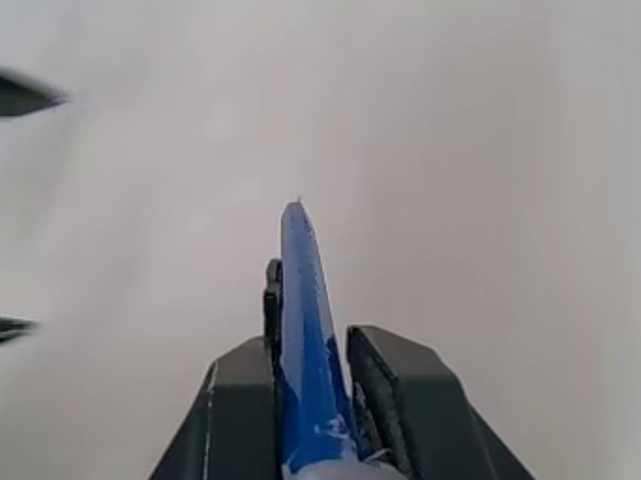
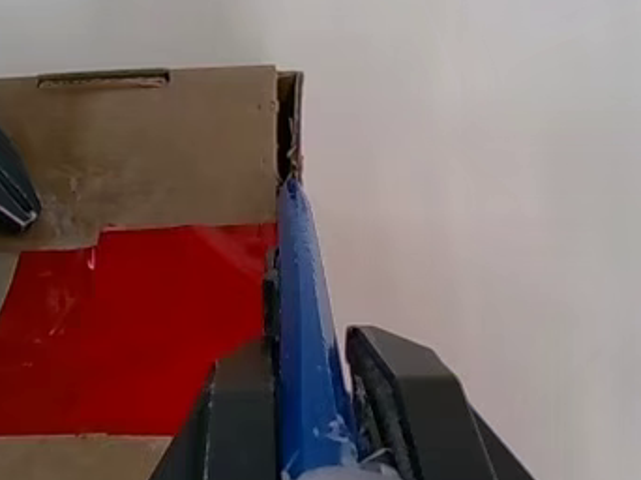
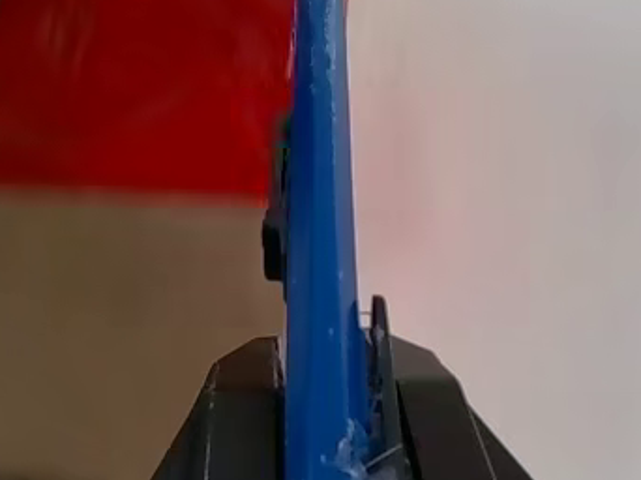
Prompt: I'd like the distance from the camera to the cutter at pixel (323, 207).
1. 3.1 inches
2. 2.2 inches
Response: 1

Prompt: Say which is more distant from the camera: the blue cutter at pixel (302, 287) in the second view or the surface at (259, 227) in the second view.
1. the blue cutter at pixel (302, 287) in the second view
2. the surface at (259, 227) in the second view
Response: 2

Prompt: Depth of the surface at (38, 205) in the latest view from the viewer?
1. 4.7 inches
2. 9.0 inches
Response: 1

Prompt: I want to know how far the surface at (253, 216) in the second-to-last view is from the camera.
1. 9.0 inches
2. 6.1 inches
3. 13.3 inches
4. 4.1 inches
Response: 2

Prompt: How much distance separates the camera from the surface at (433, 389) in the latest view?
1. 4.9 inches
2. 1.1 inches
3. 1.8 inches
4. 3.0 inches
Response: 4

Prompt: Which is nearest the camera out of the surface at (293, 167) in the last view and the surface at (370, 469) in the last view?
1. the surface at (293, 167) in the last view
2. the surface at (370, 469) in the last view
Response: 2

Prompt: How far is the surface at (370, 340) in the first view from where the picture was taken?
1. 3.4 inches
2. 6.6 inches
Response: 1

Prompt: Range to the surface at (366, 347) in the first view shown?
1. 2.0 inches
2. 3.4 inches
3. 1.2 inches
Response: 2

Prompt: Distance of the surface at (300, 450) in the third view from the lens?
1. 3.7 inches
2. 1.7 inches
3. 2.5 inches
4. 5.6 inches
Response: 3

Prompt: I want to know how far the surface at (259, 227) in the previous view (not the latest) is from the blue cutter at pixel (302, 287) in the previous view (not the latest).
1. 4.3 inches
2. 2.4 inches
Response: 2

